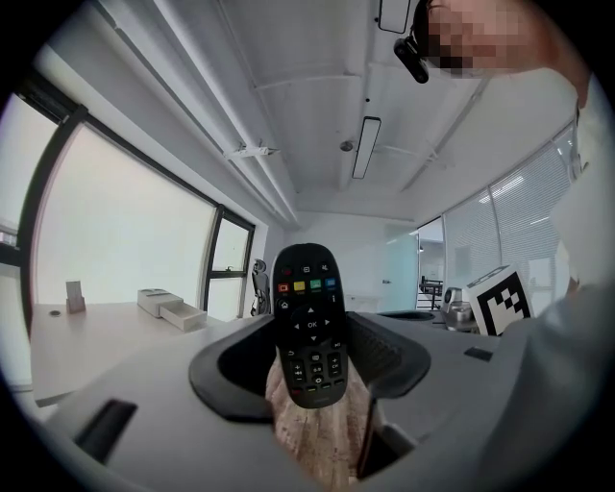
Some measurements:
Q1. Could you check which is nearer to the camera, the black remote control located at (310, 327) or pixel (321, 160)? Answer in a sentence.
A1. Of the black remote control located at (310, 327) and pixel (321, 160), the one in front from the camera's view is the black remote control located at (310, 327).

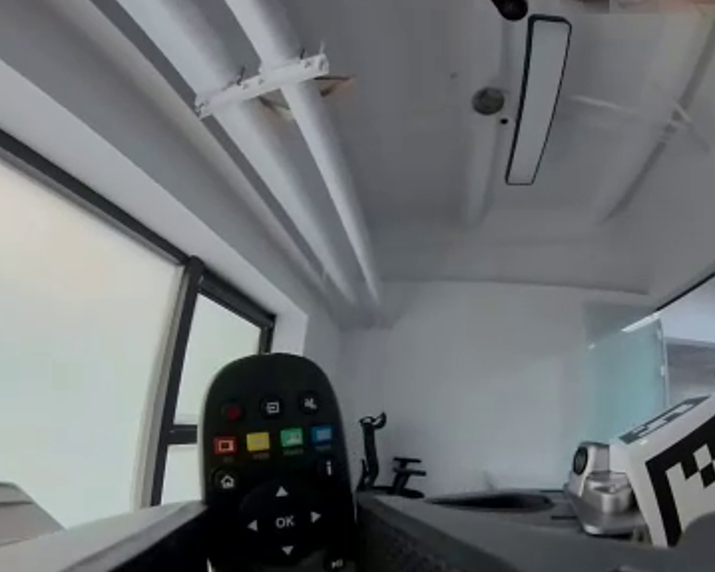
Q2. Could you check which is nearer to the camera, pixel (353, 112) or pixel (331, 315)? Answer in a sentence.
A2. Of pixel (353, 112) and pixel (331, 315), the one in front from the camera's view is pixel (353, 112).

